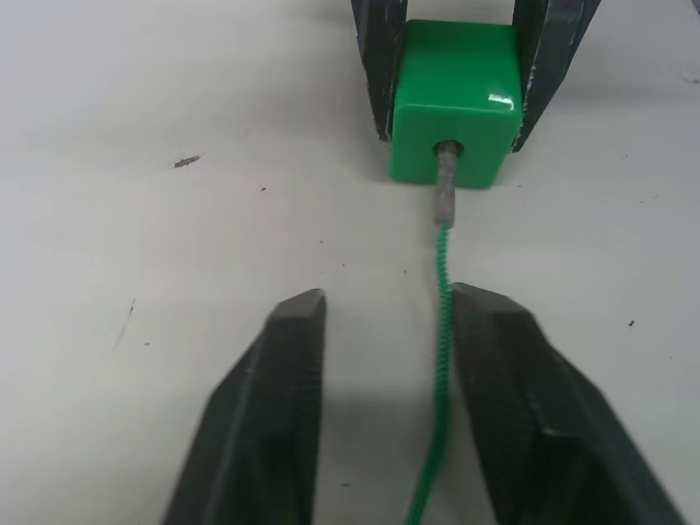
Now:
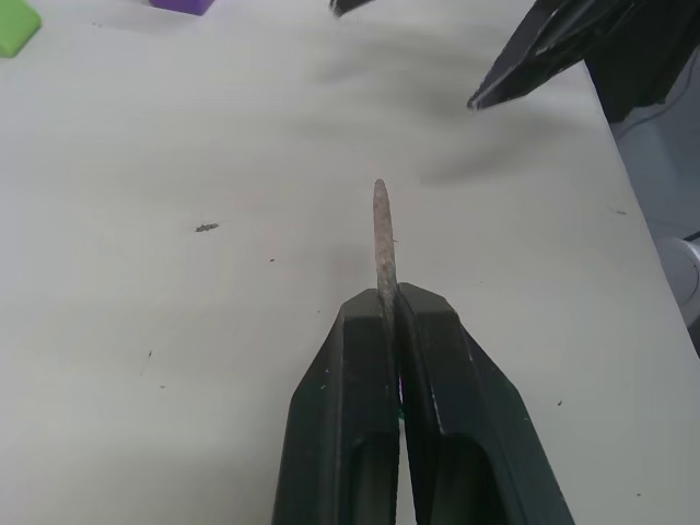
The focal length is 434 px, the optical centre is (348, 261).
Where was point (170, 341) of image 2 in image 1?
[152, 294]
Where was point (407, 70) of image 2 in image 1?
out of view
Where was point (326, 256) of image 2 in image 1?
[327, 178]
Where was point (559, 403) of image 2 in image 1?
[630, 323]
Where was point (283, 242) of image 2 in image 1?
[276, 168]
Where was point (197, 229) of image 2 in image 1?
[176, 164]
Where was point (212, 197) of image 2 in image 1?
[191, 127]
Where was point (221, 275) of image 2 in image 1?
[206, 213]
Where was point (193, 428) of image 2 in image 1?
[183, 390]
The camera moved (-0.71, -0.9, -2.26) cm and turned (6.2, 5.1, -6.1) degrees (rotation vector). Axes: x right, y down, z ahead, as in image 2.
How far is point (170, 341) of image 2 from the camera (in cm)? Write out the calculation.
In image 1: (152, 294)
Lens distortion: small
With the camera's turn undone = (152, 294) rotated by (-6.2, -5.1, 6.1) degrees = (96, 320)
Shift in x = 96 - 170 = -74 px
Pixels from centre = 96 - 348 = -252 px
Depth = (focal length * move right - pixels from centre * move ahead) / shift = (434 * (-0.71) - (-252) * (-2.26)) / (-74) = (-308.14 - 569.52) / (-74) = -877.66 / (-74) = 11.9 cm
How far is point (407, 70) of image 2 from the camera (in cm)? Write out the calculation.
In image 1: out of view, so can't triangulate
Depth by eye ≈ 20.0 cm
